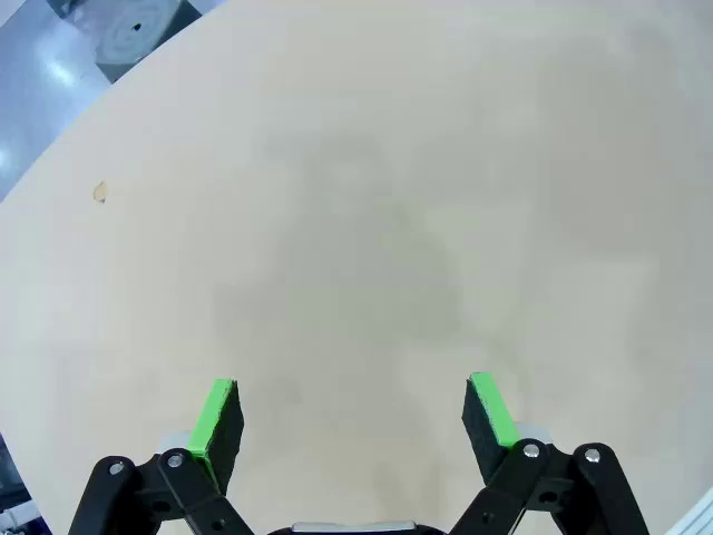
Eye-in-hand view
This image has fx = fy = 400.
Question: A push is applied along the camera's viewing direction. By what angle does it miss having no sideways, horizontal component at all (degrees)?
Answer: Roughly 10 deg.

